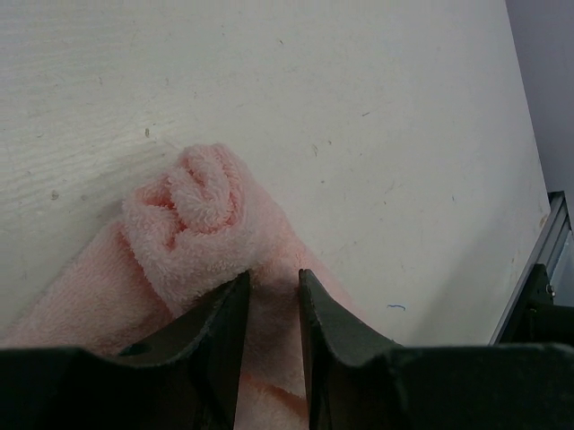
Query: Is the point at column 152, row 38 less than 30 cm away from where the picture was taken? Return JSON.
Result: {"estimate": true}
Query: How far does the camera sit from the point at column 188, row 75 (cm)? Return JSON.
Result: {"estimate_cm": 16.3}
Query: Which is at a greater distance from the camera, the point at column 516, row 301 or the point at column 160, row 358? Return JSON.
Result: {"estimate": "point at column 516, row 301"}
